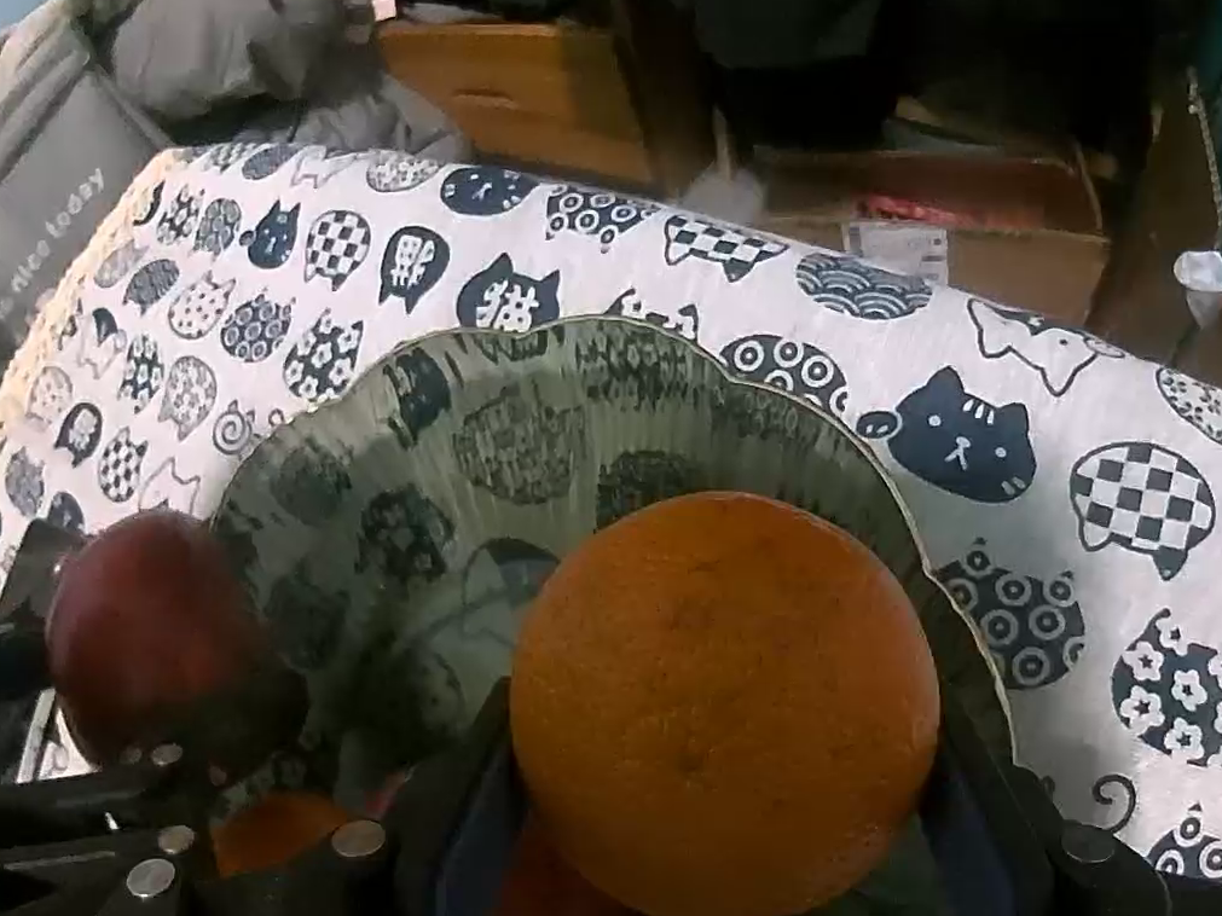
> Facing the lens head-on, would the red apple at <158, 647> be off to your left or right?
Right
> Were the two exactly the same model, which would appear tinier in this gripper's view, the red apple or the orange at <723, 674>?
The red apple
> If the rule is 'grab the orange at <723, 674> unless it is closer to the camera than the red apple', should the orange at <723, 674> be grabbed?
No
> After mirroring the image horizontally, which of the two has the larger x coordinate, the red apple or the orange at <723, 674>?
The red apple
